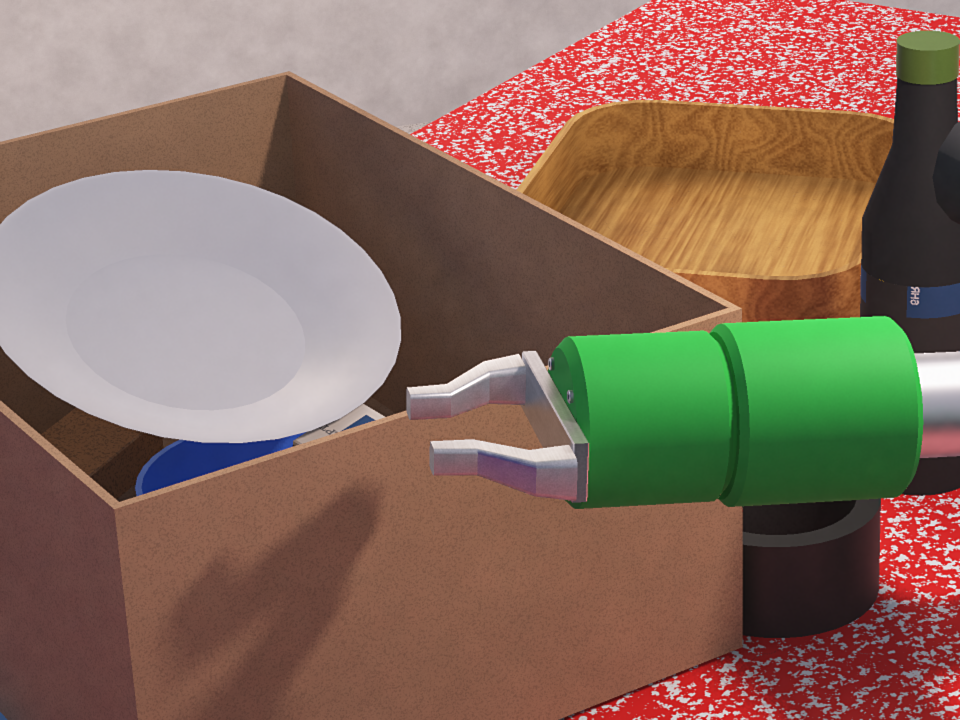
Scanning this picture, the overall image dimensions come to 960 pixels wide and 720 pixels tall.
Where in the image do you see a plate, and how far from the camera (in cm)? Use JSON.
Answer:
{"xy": [193, 306], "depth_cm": 134.1}

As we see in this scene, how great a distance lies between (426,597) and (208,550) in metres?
0.112

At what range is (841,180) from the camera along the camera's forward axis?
1.773m

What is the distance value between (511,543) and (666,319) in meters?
0.139

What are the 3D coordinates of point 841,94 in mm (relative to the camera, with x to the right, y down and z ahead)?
(253, -186, 1928)

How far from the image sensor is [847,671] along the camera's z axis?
1.242 metres

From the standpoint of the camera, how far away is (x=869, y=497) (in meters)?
1.052

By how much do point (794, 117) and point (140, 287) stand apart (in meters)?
0.574

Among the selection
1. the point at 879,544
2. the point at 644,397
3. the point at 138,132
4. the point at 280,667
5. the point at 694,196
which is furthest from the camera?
the point at 694,196

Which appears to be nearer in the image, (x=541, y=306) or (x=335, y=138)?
(x=541, y=306)

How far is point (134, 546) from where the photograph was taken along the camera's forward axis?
1.056 meters

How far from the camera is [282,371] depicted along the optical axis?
4.322 ft

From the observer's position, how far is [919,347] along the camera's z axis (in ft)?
4.445

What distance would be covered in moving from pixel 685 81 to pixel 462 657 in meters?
0.875

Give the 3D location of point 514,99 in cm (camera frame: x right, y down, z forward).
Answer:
(2.4, -18.4, 194.7)

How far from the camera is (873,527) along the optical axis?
1.275 metres

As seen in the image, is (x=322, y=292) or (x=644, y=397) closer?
(x=644, y=397)

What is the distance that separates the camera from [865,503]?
1285 mm
